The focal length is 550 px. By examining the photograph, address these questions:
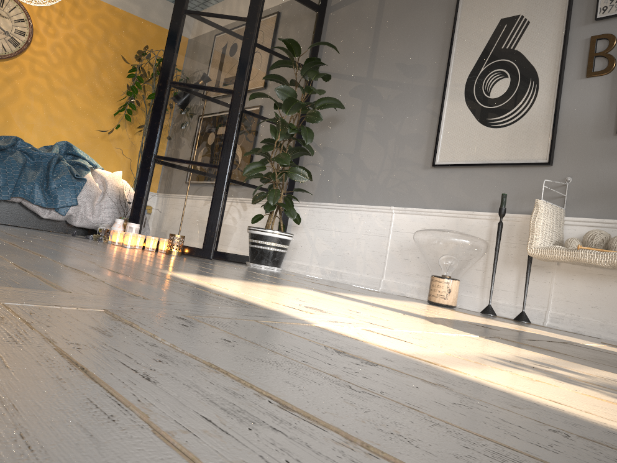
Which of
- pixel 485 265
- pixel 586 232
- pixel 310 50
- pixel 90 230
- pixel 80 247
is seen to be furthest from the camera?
pixel 310 50

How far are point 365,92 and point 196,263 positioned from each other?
6.72 feet

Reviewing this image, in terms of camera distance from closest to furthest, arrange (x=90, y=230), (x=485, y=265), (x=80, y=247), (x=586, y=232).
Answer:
(x=80, y=247) → (x=586, y=232) → (x=485, y=265) → (x=90, y=230)

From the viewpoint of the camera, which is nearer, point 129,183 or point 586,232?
point 586,232

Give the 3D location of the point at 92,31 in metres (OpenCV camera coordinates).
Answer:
(-2.47, -2.28, 6.13)

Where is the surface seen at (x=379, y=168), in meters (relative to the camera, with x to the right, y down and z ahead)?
(0.53, -0.47, 4.09)

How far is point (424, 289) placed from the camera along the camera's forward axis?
3.61 m

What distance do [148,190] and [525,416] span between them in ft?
11.6

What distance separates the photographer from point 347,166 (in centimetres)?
435

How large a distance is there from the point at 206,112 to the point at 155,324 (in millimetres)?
3227

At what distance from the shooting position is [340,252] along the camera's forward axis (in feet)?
14.0

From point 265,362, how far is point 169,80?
3.56 m

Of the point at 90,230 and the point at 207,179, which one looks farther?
the point at 90,230

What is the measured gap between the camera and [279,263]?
4128mm

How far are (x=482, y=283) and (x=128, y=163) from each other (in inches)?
184

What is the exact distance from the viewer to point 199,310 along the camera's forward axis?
1134mm

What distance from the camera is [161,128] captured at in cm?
392

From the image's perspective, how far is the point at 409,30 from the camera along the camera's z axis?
13.4ft

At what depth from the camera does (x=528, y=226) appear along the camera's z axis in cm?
315

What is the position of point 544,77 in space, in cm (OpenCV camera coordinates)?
(139, -90, 318)

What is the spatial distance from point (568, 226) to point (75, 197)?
10.6ft

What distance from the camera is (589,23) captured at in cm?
305
